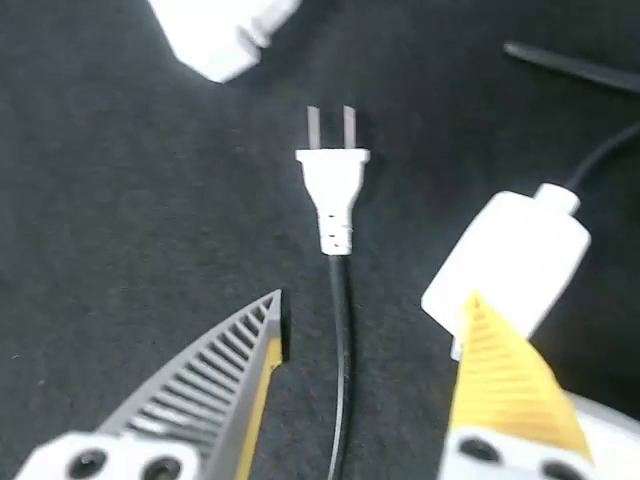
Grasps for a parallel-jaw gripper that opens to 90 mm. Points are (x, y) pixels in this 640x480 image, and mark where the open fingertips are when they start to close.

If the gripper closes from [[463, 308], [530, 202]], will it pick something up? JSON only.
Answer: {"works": false, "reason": "too_narrow"}

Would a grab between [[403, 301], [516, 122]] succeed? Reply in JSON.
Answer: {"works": false, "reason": "slips"}

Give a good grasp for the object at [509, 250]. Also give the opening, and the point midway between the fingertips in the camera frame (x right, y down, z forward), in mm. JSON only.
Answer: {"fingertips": [[435, 219], [568, 302]], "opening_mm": 51, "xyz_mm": [66, 9, 156]}

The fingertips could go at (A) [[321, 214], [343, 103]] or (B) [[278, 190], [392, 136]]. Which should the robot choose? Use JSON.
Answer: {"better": "B", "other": "finger_hits_object"}

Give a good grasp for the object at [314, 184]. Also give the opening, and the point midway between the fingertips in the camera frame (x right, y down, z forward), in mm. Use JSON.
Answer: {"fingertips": [[279, 184], [387, 183]], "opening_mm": 41, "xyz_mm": [9, -19, 169]}

